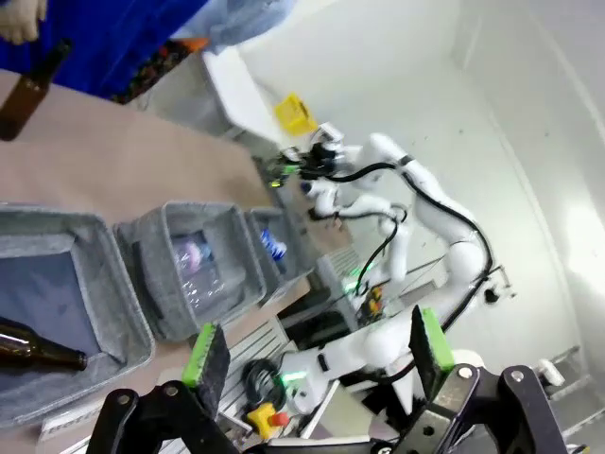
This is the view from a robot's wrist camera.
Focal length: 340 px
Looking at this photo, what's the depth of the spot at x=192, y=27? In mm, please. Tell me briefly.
The range from the camera to the spot at x=192, y=27 is 1070 mm.
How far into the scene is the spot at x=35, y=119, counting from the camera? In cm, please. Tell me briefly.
Along the camera's viewing axis, the spot at x=35, y=119 is 42.8 cm out.
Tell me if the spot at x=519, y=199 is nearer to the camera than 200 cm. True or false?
False
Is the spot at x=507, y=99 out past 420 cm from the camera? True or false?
False
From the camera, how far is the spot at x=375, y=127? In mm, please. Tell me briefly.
The spot at x=375, y=127 sits 3646 mm from the camera.
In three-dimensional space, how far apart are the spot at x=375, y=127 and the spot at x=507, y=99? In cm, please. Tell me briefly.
The 3D distance between the spot at x=375, y=127 and the spot at x=507, y=99 comes to 151.1 cm.
